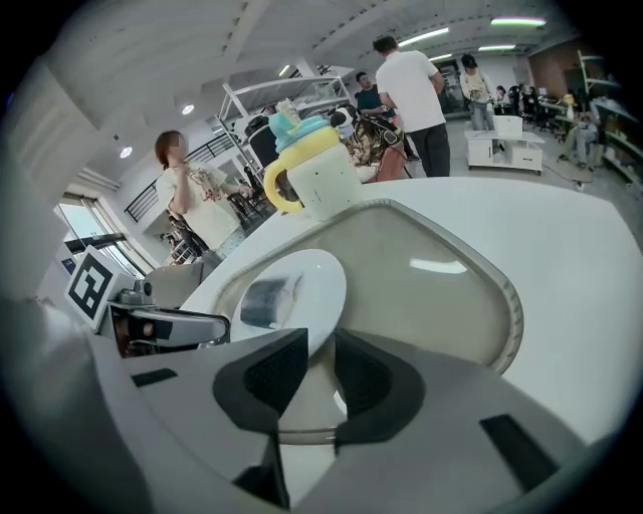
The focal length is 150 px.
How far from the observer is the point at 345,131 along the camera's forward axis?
0.21 meters

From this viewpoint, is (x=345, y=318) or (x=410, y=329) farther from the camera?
(x=345, y=318)

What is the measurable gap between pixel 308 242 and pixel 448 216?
0.20 metres

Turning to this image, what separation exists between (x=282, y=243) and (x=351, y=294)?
0.659 ft

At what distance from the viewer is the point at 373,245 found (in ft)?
0.57

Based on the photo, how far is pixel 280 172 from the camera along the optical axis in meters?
0.27

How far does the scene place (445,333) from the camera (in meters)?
0.08

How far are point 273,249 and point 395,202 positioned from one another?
22.8cm

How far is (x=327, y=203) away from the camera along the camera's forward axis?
25.1 centimetres

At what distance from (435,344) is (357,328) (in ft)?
0.19

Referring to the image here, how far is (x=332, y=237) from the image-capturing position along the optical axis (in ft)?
0.75

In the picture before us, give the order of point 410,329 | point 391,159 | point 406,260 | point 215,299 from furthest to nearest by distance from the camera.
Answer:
point 391,159 → point 215,299 → point 406,260 → point 410,329

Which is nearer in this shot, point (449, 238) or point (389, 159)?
point (449, 238)

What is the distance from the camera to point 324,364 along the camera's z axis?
10.5cm

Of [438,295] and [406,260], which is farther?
[406,260]

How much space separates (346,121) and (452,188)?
0.19 m

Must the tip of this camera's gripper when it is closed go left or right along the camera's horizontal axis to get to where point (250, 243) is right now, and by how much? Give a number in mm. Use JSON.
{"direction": "left", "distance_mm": 205}

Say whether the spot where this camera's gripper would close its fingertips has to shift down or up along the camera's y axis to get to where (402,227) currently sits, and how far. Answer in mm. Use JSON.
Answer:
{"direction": "up", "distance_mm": 86}

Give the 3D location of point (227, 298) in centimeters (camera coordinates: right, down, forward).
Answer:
(-17.6, 8.2, 25.0)

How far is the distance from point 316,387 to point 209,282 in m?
0.43

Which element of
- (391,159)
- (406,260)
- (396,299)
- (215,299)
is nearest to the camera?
(396,299)

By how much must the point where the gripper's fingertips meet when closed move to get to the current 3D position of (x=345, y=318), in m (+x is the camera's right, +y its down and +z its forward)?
(0.026, 0.002, 0.017)

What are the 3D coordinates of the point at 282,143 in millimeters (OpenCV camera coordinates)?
(-61, -170, 198)

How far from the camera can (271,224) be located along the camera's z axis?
1.481 feet

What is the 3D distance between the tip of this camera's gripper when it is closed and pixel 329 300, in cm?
3.1

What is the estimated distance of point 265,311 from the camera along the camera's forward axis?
137 millimetres

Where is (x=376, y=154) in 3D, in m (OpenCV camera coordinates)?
(0.525, -0.987, 1.294)
